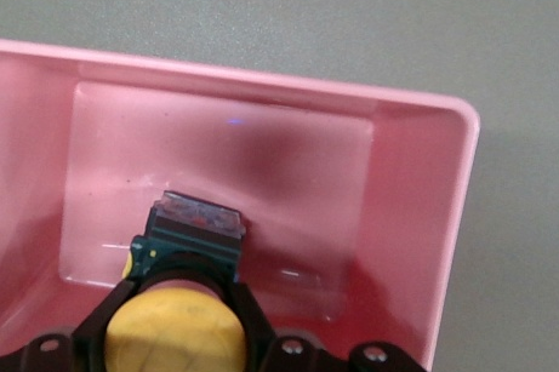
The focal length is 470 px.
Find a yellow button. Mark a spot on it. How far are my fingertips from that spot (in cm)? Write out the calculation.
Where the fingertips would meet: at (185, 309), depth ≈ 16.4 cm
Yellow button: at (174, 339), depth ≈ 12.0 cm
Forward = object depth - fingertip depth = 12.0 - 16.4 = -4.4 cm
Right of the fingertips ≈ 0.0 cm
Down from the fingertips ≈ -0.8 cm
Distance = sqrt(forward^2 + right^2 + down^2) = sqrt((-4.4)^2 + 0.0^2 + (-0.8)^2) = 4.5 cm
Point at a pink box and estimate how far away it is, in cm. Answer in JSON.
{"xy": [347, 176], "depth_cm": 19.6}
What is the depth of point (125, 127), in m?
0.198
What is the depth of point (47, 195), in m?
0.187
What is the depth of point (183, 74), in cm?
14.0
